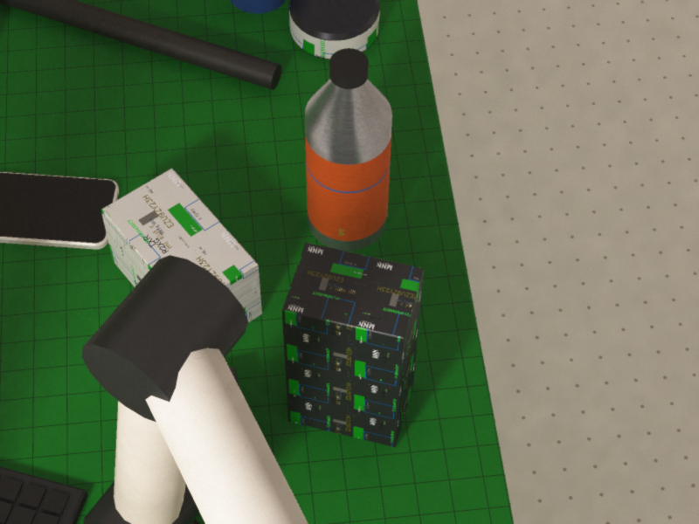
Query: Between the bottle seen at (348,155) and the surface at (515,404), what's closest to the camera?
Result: The bottle seen at (348,155).
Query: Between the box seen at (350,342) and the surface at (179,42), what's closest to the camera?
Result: The box seen at (350,342).
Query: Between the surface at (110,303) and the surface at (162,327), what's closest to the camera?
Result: The surface at (162,327).
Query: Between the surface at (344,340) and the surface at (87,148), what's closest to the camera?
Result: The surface at (344,340).
